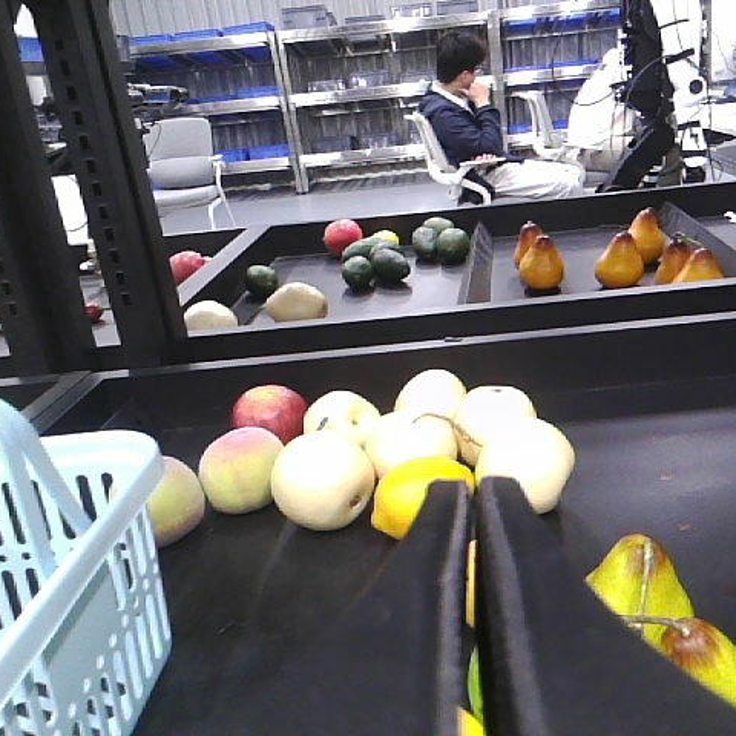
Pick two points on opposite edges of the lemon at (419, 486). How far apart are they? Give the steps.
Physical size ≈ 8.2 cm
Edges: (371, 520), (456, 461)
Size in pixels = √((456 - 371)² + (520 - 461)²) = 103 px
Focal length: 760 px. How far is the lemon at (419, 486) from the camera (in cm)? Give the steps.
Distance from the camera = focal length · physical size / size in pixels = 760 · 8.2 / 103 = 60.5 cm
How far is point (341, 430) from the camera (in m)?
0.71
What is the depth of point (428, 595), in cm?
8.2
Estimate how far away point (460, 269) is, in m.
1.44
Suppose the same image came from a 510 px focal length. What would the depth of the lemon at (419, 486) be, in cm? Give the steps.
Distance from the camera = focal length · physical size / size in pixels = 510 · 8.2 / 103 = 40.6 cm
